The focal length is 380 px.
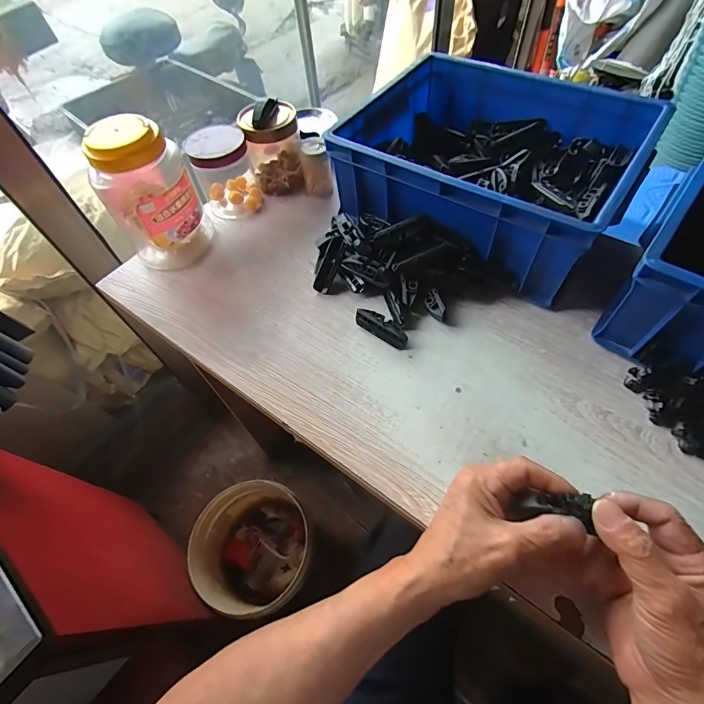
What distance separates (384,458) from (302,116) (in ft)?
1.91

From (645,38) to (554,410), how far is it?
152.7cm

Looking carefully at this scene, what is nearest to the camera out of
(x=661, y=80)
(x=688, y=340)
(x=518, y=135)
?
(x=688, y=340)

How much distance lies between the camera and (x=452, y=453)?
384mm

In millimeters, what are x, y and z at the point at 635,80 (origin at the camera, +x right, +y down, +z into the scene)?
(916, -874, 1238)

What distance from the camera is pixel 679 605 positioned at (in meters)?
0.23

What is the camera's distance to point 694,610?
0.754ft

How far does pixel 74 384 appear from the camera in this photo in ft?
3.37

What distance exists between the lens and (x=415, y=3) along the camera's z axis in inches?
62.28

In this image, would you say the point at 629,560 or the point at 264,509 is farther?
the point at 264,509

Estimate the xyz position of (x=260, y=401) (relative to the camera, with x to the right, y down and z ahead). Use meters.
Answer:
(-0.103, 0.056, 0.430)

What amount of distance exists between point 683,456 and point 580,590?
17.2 cm

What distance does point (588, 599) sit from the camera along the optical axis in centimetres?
30.2

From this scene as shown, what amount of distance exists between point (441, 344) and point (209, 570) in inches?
30.19

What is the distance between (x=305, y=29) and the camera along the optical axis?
0.78 meters

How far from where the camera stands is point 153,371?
1.25 meters

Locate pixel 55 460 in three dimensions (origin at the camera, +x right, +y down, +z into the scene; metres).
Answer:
(-0.803, 0.294, 1.039)

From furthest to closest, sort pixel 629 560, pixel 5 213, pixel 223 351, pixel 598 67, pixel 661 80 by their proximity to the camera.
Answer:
pixel 598 67 → pixel 661 80 → pixel 5 213 → pixel 223 351 → pixel 629 560

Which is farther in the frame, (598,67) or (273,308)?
(598,67)

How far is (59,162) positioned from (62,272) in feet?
1.37

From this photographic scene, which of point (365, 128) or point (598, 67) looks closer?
point (365, 128)

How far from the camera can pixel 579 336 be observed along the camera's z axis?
0.44 m

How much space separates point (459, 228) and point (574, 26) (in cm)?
141.8
